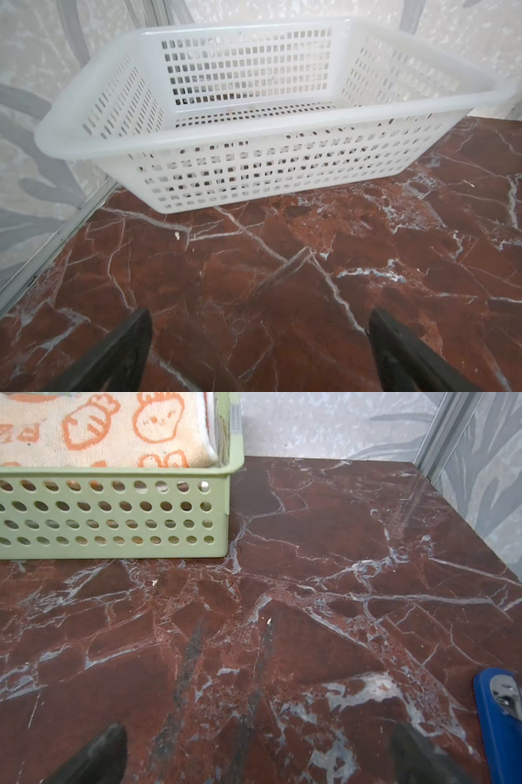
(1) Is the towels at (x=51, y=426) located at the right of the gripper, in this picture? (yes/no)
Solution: no
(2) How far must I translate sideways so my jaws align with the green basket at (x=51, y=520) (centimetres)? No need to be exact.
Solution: left: 16
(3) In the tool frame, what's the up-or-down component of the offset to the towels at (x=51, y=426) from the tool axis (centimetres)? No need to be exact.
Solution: up: 10
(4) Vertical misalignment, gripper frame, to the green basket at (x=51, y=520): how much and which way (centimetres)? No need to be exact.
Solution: up: 3
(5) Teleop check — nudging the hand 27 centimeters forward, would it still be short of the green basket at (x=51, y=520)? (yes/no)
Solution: no
